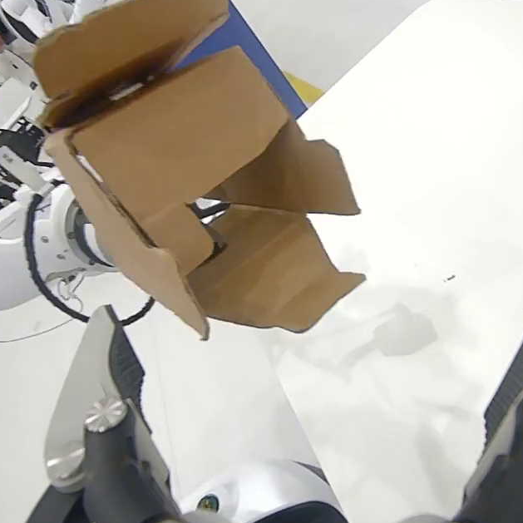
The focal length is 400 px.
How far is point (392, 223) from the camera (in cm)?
47.6
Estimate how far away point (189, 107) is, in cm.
15.2
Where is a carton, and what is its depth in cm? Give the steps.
Location: (145, 138)
Edge pixels: (109, 7), (295, 331)
Span in the image = sqrt((295 - 109)**2 + (331 - 7)**2) = 374 px
Actual span ~ 13.2 cm
Distance = focal length * actual span / span in the image = 400 * 13.2 / 374 = 14.1 cm
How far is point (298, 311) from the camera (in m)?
0.17
